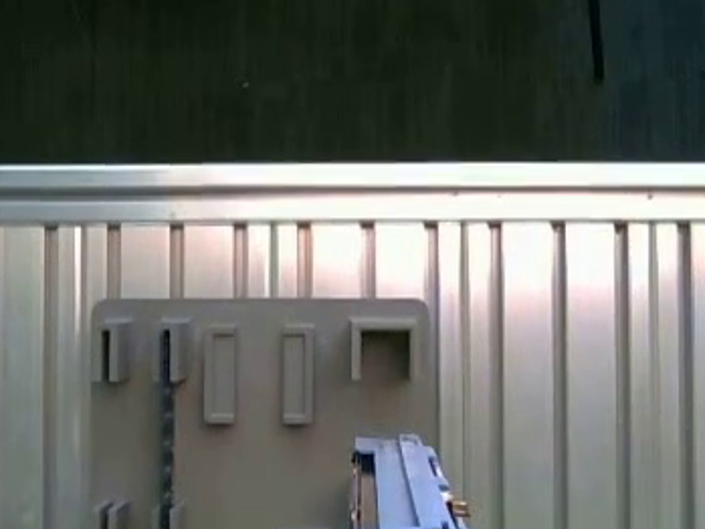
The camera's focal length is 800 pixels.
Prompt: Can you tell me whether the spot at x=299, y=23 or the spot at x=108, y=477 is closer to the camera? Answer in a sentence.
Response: Between the spot at x=108, y=477 and the spot at x=299, y=23, the nearer to the camera turns out to be the spot at x=108, y=477.

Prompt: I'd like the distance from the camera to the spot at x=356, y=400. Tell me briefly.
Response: The spot at x=356, y=400 sits 0.484 m from the camera.

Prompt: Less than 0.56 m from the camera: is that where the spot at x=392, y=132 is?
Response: No.

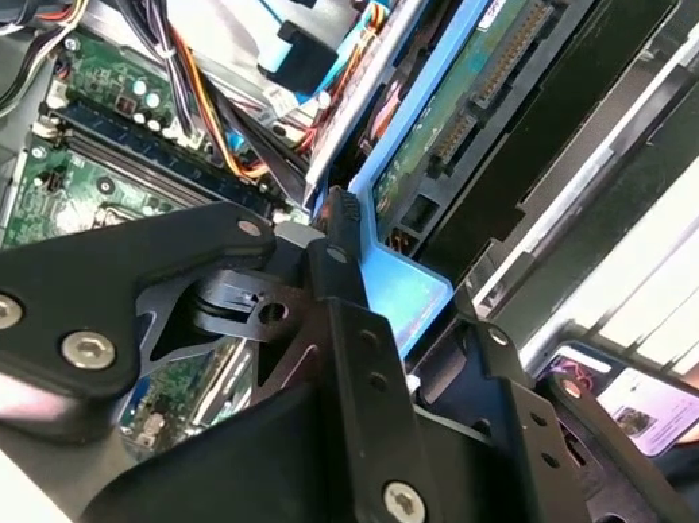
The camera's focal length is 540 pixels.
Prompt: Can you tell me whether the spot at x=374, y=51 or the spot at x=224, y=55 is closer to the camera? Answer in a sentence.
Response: Between the spot at x=224, y=55 and the spot at x=374, y=51, the nearer to the camera turns out to be the spot at x=374, y=51.

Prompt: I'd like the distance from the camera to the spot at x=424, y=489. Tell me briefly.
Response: The spot at x=424, y=489 sits 0.066 m from the camera.

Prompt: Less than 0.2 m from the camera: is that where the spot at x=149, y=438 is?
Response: No.

